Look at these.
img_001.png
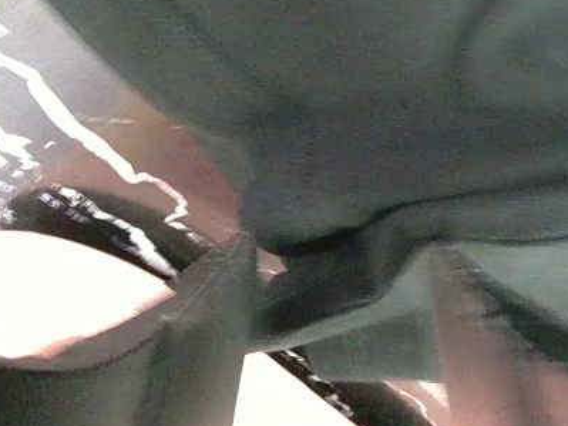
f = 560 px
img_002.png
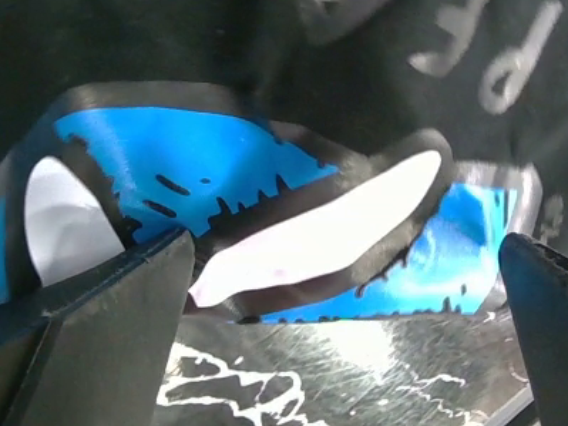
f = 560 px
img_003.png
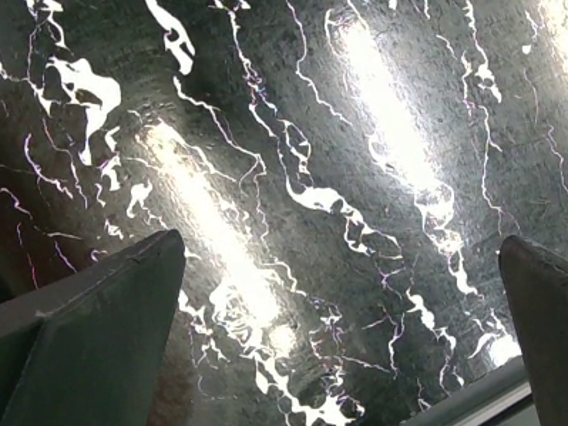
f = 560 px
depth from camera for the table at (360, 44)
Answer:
31.3 centimetres
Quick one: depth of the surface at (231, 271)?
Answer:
34.6 centimetres
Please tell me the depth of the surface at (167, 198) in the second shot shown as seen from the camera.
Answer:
15.4 centimetres
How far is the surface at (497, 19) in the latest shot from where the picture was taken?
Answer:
31.5 centimetres
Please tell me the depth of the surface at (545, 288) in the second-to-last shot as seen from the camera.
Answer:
11.5 centimetres
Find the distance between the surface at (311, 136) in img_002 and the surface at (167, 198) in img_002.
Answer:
4.5 centimetres
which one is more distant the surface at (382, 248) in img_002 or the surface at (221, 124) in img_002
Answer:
the surface at (382, 248) in img_002
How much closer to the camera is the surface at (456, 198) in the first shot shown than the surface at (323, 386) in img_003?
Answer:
22.6 centimetres
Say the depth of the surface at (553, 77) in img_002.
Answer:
18.3 centimetres
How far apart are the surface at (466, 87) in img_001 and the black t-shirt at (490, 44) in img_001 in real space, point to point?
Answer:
1.4 centimetres
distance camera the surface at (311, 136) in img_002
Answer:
16.4 centimetres
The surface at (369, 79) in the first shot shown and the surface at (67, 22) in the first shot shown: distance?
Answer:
9.0 centimetres
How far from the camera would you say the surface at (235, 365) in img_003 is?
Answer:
36.4 centimetres
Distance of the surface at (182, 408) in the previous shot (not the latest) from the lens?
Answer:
20.7 centimetres
